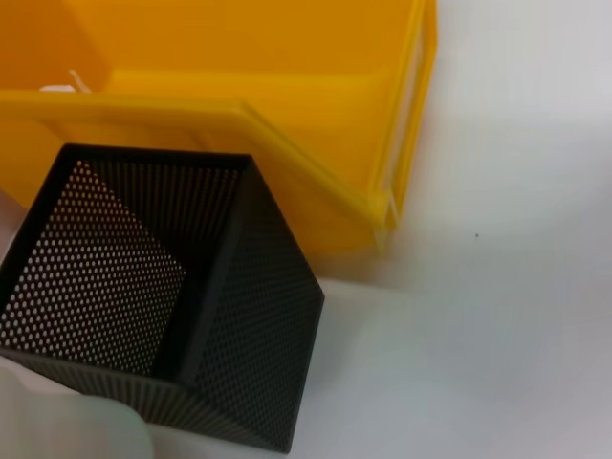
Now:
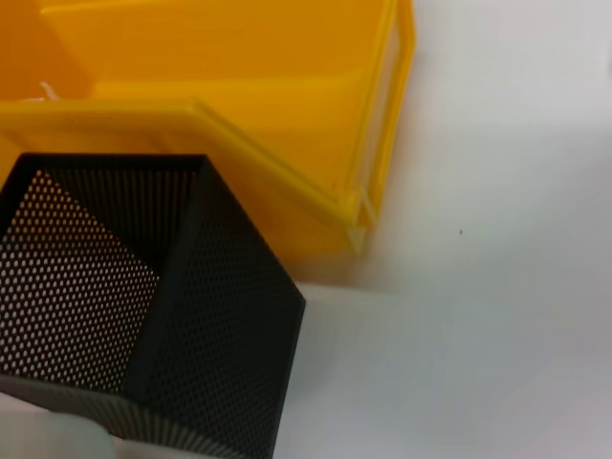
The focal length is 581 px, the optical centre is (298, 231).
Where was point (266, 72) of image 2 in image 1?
[287, 68]
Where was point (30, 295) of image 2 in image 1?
[67, 282]
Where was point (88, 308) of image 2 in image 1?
[118, 295]
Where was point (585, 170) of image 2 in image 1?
[599, 179]
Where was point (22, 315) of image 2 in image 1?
[60, 301]
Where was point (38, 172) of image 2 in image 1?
[79, 162]
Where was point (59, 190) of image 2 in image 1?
[97, 180]
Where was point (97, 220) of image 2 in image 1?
[129, 210]
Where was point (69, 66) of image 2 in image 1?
[90, 54]
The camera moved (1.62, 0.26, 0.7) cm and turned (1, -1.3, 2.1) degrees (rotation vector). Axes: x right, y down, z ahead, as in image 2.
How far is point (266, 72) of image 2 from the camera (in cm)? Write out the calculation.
Same point in image 1: (287, 68)
Lens distortion: small
With the camera's turn undone = (287, 68) rotated by (-1, 1.3, -2.1) degrees = (294, 79)
Parallax in x = 294 - 266 = 28 px
Pixels from centre = 294 - 298 = -4 px
Depth = (focal length * move right - pixels from centre * move ahead) / parallax = (581 * 1.62 - (-4) * 0.7) / 28 = (941.22 - (-2.8)) / 28 = 944.02 / 28 = 33.7 cm
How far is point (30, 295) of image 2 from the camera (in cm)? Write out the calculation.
Same point in image 1: (67, 282)
Lens distortion: small
With the camera's turn undone = (67, 282) rotated by (-1, 1.3, -2.1) degrees = (84, 300)
Parallax in x = 84 - 30 = 54 px
Pixels from centre = 84 - 298 = -214 px
Depth = (focal length * move right - pixels from centre * move ahead) / parallax = (581 * 1.62 - (-214) * 0.7) / 54 = (941.22 - (-149.8)) / 54 = 1091.02 / 54 = 20.2 cm
